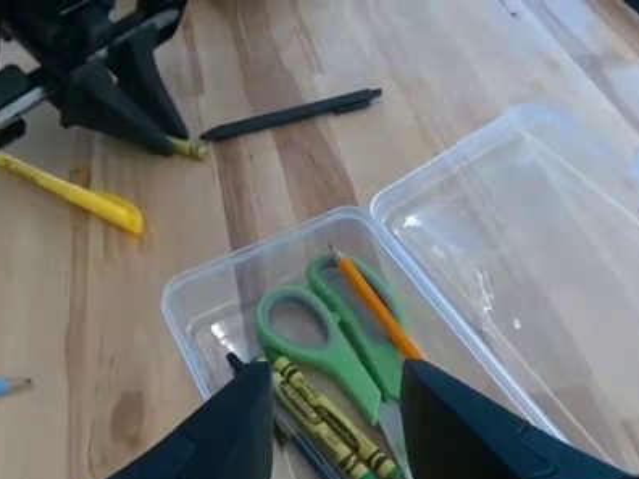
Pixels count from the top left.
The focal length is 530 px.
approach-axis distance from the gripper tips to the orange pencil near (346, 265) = 199 millimetres
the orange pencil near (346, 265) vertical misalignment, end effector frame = 36 millimetres down
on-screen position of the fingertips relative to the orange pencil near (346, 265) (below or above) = below
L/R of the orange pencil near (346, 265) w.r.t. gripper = right
